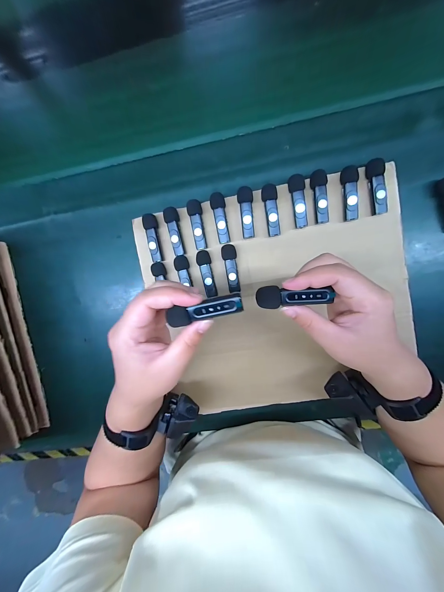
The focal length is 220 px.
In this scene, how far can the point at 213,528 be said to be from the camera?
178 mm

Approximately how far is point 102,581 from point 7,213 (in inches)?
17.13

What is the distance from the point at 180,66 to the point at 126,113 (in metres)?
0.097

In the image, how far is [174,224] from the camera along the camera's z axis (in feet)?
0.955

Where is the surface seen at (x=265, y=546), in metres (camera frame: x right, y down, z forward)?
(0.033, 0.190, 0.165)

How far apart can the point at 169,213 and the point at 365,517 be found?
357 mm

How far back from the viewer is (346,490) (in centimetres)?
18.8

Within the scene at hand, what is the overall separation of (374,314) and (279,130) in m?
0.266

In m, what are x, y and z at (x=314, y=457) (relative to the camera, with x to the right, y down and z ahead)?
(0.094, 0.165, 0.222)

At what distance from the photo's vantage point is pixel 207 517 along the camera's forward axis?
0.185 m

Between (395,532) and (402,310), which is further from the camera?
(402,310)

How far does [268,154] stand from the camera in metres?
0.290

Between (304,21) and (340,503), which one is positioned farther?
(304,21)

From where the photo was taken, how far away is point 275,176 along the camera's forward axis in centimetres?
28.5

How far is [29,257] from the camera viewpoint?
1.091ft

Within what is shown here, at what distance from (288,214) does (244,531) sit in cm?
32.4

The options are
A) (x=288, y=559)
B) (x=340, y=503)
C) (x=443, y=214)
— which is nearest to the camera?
(x=288, y=559)

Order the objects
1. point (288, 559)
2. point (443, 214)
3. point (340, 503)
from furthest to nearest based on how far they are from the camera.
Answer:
1. point (443, 214)
2. point (340, 503)
3. point (288, 559)

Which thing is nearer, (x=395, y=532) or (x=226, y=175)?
(x=395, y=532)

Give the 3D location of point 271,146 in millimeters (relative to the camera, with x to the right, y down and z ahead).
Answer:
(66, -199, 290)

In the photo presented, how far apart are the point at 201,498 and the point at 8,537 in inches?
79.73

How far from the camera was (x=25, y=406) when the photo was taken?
32.6 centimetres

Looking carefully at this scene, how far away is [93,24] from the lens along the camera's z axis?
16.90 inches
